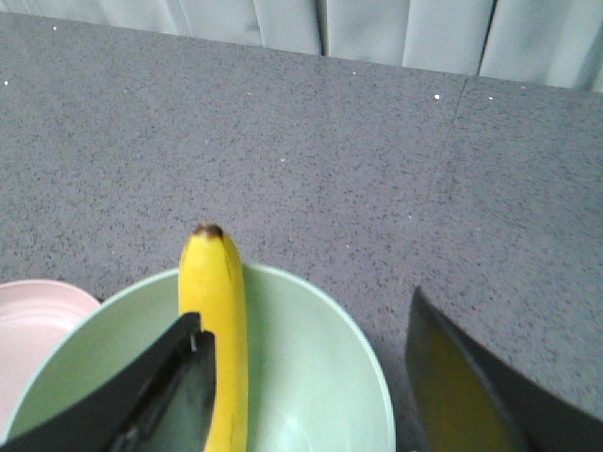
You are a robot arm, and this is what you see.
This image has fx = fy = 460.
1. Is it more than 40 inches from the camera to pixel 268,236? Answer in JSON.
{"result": false}
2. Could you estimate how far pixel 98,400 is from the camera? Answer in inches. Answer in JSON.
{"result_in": 3.0}
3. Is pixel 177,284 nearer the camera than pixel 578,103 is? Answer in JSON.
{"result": true}
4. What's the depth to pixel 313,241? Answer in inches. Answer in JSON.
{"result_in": 16.6}
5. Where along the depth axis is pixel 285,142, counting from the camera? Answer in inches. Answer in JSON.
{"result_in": 20.2}
